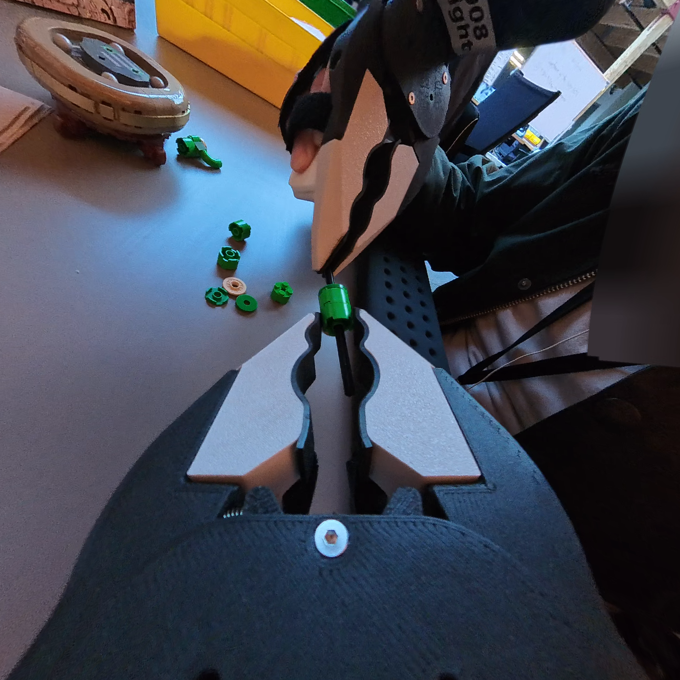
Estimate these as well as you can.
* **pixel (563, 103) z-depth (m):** 3.074
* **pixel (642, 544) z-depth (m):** 0.184
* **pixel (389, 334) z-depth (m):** 0.113
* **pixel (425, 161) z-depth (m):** 0.194
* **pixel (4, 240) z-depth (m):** 0.161
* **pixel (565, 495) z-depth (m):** 0.216
